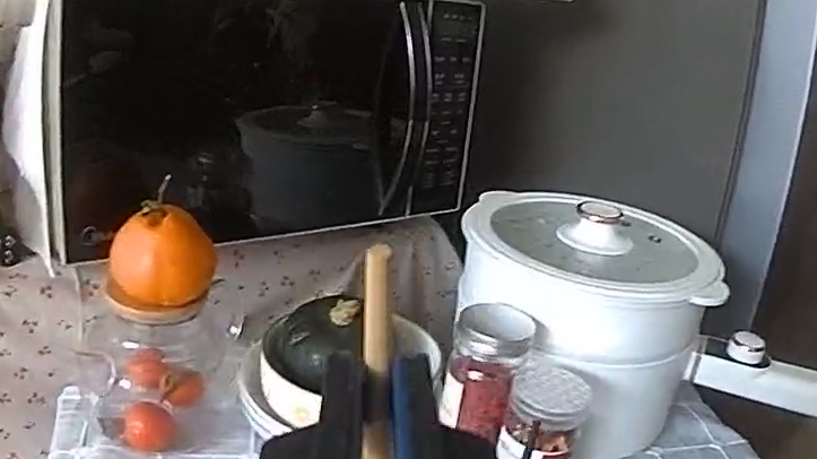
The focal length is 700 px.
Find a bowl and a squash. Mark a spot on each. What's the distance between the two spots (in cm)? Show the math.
Bowl: at (295, 405), depth ≈ 51.3 cm
Squash: at (164, 261), depth ≈ 47.6 cm
Offset across the image ≈ 14.3 cm
Depth offset = 51.3 - 47.6 = 3.7 cm
Distance = √(offset across the image² + depth offset²) = √(14.3² + 3.7²) = 14.8 cm
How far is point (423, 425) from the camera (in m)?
0.10
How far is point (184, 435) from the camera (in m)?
0.54
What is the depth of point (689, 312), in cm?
50.6
